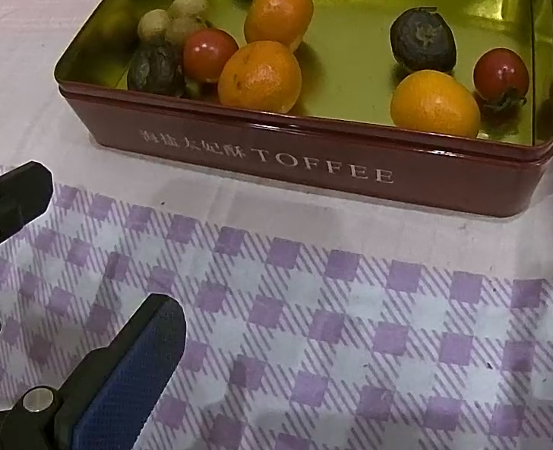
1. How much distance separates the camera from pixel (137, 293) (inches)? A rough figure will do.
Somewhere near 8 inches.
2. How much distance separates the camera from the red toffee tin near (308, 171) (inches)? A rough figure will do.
Somewhere near 8 inches.
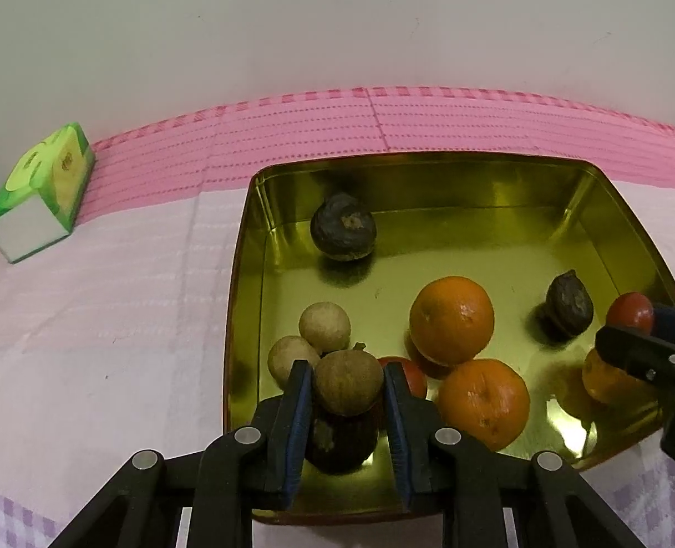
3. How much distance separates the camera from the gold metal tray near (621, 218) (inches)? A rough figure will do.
Somewhere near 6 inches.
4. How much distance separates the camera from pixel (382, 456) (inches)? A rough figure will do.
Somewhere near 5 inches.
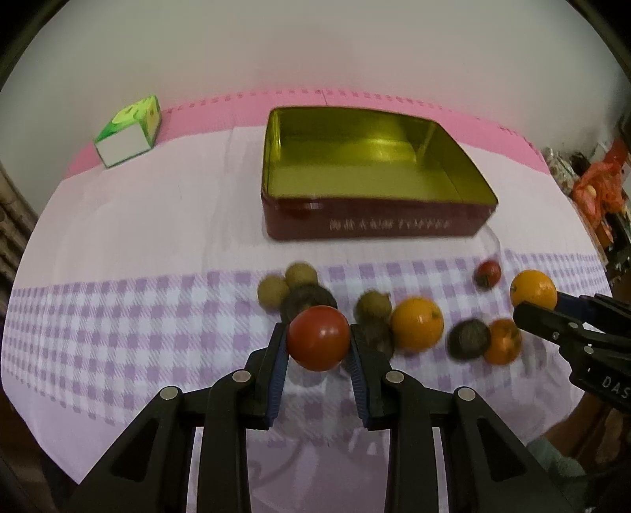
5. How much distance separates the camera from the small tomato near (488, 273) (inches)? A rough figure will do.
Somewhere near 7 inches.
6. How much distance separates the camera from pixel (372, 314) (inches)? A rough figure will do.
Somewhere near 7 inches.
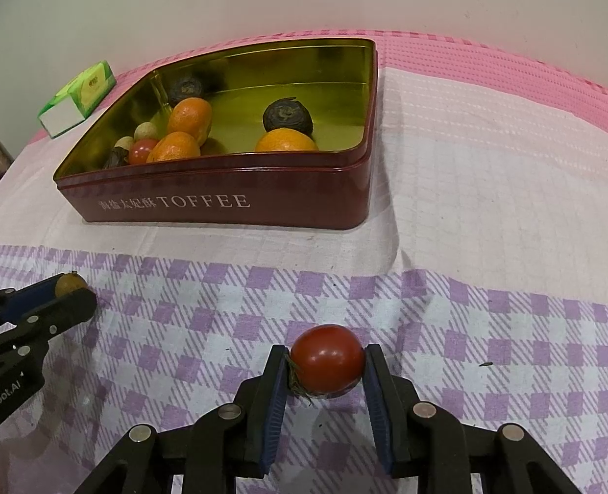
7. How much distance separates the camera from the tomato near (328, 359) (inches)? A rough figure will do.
Somewhere near 4 inches.
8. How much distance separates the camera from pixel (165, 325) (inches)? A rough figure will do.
Somewhere near 6 inches.
